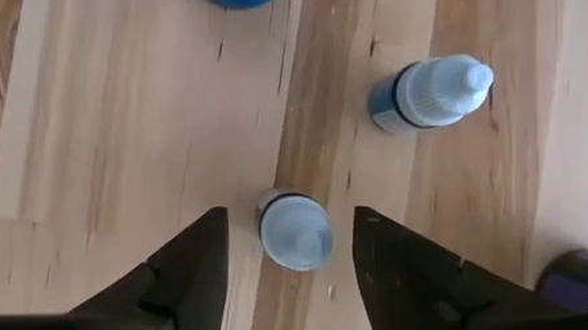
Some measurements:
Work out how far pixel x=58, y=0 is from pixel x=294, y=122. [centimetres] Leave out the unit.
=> 8.4
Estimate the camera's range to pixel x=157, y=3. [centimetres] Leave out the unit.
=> 13.0
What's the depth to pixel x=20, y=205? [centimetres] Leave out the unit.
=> 12.5
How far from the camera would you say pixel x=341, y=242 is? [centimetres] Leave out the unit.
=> 14.0
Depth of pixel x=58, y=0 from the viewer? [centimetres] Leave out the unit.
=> 12.5
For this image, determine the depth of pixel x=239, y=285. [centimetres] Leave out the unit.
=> 13.7
